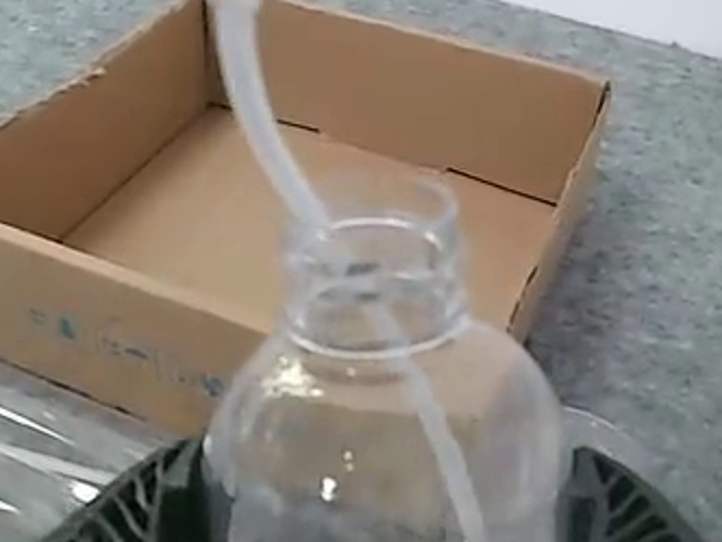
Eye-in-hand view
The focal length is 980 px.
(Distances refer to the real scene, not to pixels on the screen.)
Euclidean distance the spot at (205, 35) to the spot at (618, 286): 0.178 metres
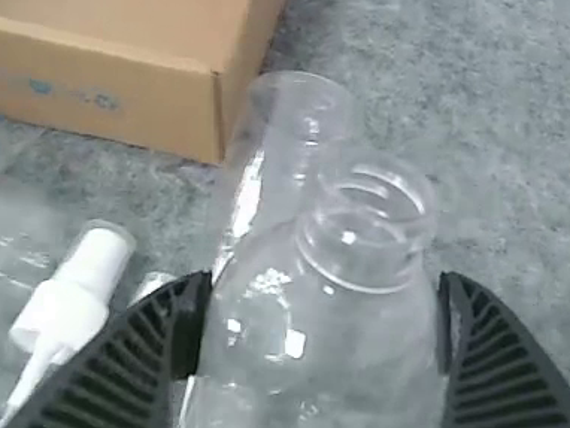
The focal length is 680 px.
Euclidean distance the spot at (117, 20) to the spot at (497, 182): 0.167 metres
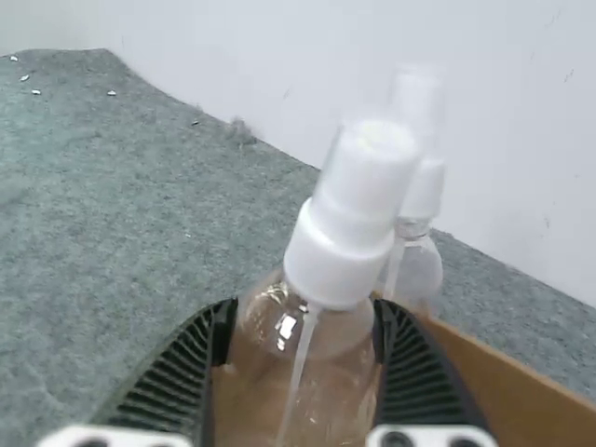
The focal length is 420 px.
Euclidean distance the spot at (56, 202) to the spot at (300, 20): 0.230 metres
